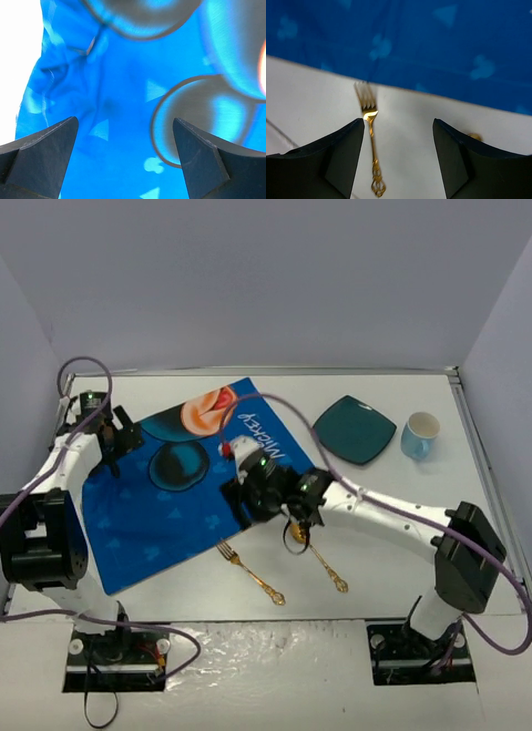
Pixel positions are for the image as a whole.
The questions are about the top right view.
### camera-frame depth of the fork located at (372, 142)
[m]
approximately 0.278m

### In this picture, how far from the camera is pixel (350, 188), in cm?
approximately 11.0cm

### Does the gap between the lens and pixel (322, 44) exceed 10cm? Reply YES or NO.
YES

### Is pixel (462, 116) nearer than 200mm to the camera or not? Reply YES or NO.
NO

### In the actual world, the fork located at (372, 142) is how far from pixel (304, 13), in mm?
approximately 238mm

